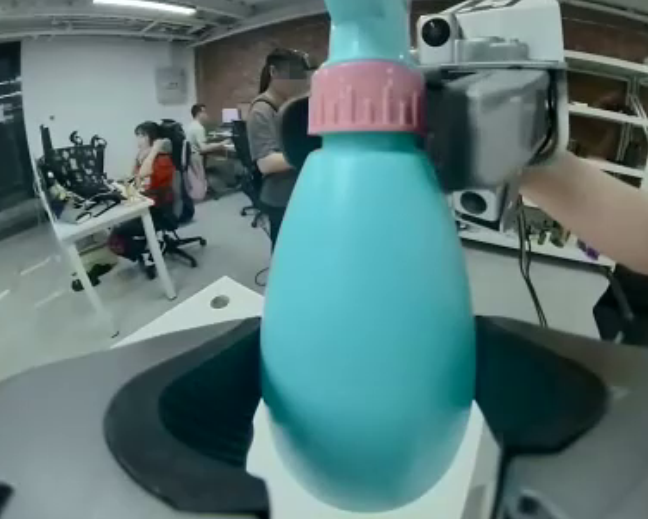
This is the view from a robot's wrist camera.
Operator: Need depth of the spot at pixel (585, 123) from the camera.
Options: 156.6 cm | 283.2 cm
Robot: 156.6 cm
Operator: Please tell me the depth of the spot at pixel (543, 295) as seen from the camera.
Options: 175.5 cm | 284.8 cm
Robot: 175.5 cm
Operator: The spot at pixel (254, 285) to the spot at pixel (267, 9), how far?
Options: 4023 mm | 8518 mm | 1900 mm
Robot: 4023 mm
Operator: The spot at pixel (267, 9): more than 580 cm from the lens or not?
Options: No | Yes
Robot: No
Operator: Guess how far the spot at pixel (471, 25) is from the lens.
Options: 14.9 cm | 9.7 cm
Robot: 9.7 cm
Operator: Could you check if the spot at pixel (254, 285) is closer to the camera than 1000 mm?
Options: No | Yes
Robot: No
